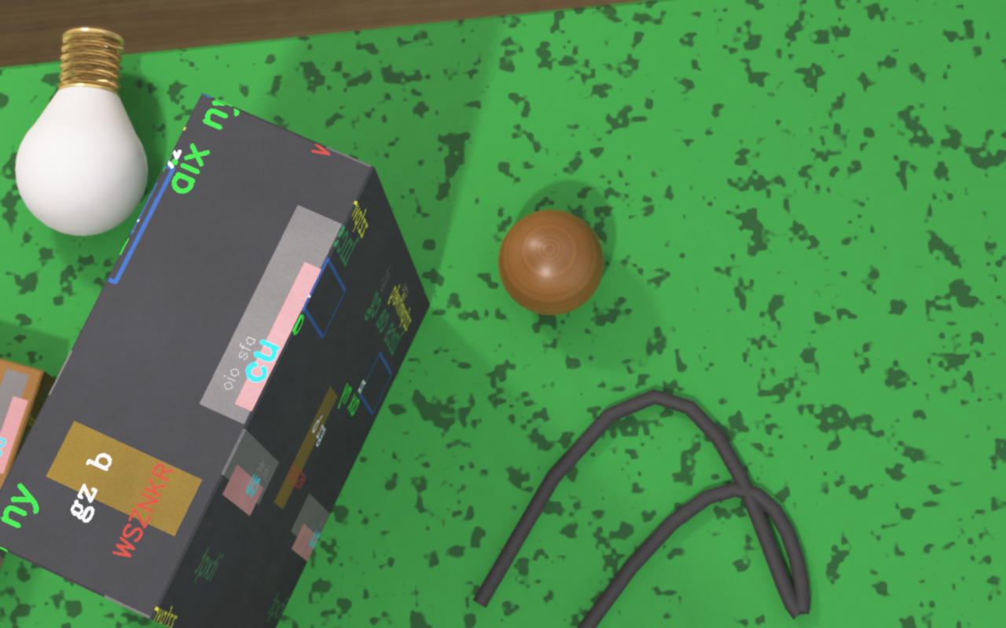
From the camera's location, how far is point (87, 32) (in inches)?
35.68

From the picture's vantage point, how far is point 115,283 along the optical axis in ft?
2.345

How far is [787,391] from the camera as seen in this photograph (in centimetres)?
89.4

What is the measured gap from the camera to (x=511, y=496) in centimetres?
89.1

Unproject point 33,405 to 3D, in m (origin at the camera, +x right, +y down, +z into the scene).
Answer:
(-0.188, 0.037, 0.882)

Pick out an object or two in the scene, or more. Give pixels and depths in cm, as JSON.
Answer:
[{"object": "ball", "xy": [551, 262], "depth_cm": 86.9}]

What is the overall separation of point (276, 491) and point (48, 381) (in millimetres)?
157

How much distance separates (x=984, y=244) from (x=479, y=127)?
0.703 feet

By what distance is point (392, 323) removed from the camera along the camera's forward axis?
2.796ft

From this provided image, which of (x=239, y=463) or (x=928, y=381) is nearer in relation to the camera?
(x=239, y=463)

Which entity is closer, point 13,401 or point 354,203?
point 354,203

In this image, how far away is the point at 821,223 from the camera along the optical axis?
2.982 ft

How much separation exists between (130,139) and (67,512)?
0.239 m

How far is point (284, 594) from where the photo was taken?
0.874 metres

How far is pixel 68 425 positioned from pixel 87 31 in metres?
0.254

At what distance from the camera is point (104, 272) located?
0.923 m

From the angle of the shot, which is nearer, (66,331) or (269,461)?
(269,461)

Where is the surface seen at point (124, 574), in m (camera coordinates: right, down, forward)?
(-0.119, 0.082, 0.693)
